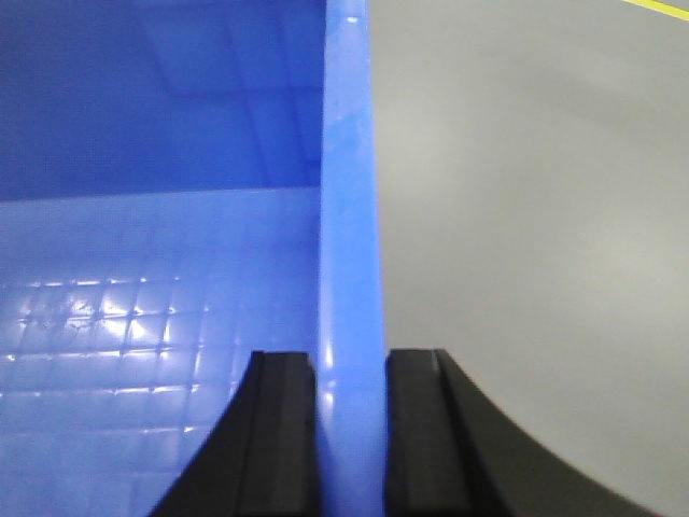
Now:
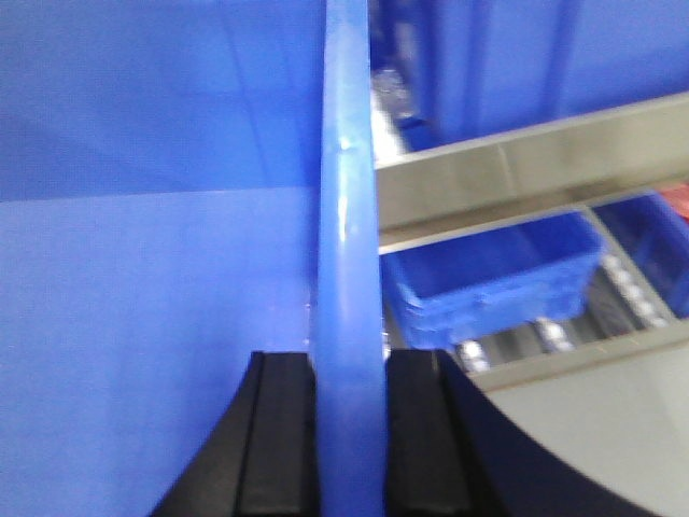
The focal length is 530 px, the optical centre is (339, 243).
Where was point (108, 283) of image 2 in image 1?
[106, 281]
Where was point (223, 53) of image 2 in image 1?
[221, 49]
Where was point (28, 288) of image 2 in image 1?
[26, 285]
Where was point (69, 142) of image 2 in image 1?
[66, 139]
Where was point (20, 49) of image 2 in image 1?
[17, 44]
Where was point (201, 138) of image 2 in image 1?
[200, 135]
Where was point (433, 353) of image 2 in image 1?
on the gripper
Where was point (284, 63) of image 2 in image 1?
[283, 58]
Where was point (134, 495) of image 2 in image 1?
[132, 494]
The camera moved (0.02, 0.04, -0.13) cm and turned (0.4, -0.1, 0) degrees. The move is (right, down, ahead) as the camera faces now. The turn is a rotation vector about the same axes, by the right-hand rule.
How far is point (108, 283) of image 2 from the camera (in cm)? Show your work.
Same point in image 1: (106, 281)
Lens distortion: small
With the camera's turn undone = (106, 281) rotated by (-0.4, 0.1, 0) degrees = (107, 285)
Parallax in y = 285 − 283 = 2 px, too small to triangulate
Depth ≈ 31.4 cm
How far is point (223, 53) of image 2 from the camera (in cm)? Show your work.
Same point in image 1: (221, 49)
Lens distortion: small
With the camera's turn undone = (221, 49) rotated by (-0.4, 0.1, 0) degrees = (222, 53)
Parallax in x = 222 − 223 = -1 px, too small to triangulate
Depth ≈ 26.7 cm
